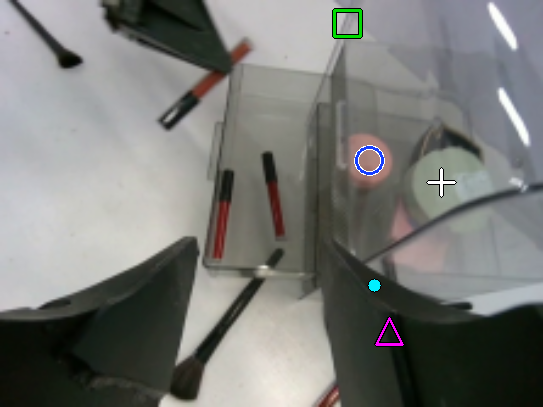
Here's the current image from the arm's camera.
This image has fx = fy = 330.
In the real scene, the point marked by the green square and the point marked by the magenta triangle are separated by 0.619 meters, point to point.
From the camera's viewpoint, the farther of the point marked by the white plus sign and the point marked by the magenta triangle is the point marked by the white plus sign.
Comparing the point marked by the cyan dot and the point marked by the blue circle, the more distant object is the point marked by the blue circle.
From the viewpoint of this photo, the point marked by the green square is 0.568 meters away.
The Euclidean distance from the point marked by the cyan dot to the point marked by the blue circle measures 0.249 meters.
